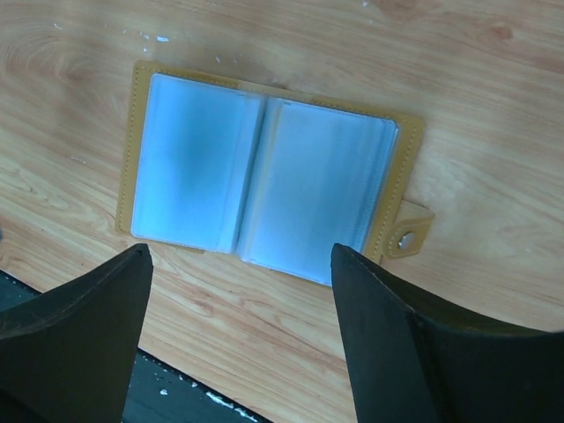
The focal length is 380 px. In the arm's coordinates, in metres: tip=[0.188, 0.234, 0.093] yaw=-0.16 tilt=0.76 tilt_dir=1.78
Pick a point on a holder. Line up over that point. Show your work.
Holder: pixel (268, 181)
Where the gripper would land: (271, 219)
Offset right in the image ≈ -0.002 m
Offset up in the image ≈ 0.022 m
Image right, in the arm's axes = (cos(yaw), sin(yaw)) = (cos(-0.16), sin(-0.16)) = (0.987, -0.159)
Image up, in the arm's axes = (-sin(yaw), cos(yaw)) = (0.159, 0.987)
Move = offset right · image right + offset up · image up = -0.002 · (0.987, -0.159) + 0.022 · (0.159, 0.987) = (0.002, 0.022) m
Goal = tip + move = (0.188, 0.234) + (0.002, 0.022) = (0.190, 0.256) m
Length of the move = √(0.002² + 0.022²) = 0.022 m
Lined up already (within 0.02 m)? 0.022 ≥ 0.02, so no
